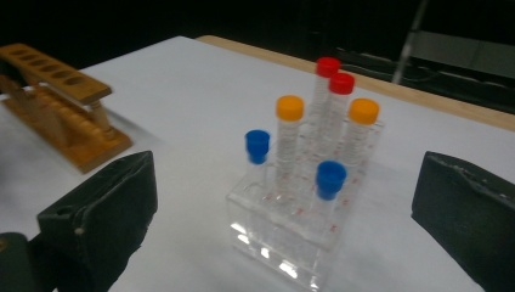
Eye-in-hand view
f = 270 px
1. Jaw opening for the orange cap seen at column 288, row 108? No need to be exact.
0.02 meters
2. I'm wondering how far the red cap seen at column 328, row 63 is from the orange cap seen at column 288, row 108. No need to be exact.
0.08 meters
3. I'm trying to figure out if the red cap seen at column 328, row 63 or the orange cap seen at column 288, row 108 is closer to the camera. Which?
The orange cap
